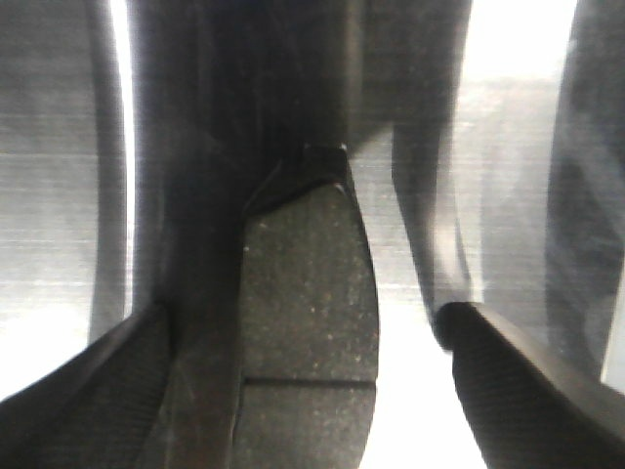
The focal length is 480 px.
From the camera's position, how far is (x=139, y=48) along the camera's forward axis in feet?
0.344

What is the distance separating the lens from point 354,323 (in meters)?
0.104

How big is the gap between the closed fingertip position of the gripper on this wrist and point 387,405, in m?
0.034

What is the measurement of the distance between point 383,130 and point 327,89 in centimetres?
1.6

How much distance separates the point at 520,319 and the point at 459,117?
0.058 metres

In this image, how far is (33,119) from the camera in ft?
0.355

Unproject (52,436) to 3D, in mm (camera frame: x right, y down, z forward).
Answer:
(-36, 30, 68)

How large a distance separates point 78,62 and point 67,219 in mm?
37

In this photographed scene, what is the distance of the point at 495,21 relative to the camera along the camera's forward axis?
103 millimetres

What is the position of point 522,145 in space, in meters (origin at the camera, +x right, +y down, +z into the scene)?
(0.048, -0.017, 0.111)

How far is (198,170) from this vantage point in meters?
0.114

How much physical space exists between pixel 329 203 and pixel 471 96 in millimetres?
40

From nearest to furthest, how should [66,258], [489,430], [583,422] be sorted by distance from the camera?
1. [583,422]
2. [489,430]
3. [66,258]

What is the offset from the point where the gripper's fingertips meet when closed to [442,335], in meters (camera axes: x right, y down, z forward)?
(0.033, -0.001, 0.003)

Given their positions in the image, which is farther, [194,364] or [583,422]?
[194,364]

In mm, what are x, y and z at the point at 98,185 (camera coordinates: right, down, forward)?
(-51, -8, 115)

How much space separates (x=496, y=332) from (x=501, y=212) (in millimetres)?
32

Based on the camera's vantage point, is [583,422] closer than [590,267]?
Yes

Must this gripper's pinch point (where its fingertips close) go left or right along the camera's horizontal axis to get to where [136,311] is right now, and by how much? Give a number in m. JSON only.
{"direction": "left", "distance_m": 0.045}

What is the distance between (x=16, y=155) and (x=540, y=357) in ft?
0.392

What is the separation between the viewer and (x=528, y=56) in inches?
4.15

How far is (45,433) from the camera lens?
0.224ft

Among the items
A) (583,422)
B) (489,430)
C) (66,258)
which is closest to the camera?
(583,422)

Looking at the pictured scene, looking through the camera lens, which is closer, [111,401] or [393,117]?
[111,401]

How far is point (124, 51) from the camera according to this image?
105 millimetres

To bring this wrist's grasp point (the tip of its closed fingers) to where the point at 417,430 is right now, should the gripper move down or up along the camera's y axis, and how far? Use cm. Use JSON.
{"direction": "down", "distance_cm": 3.0}

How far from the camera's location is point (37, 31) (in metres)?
0.101
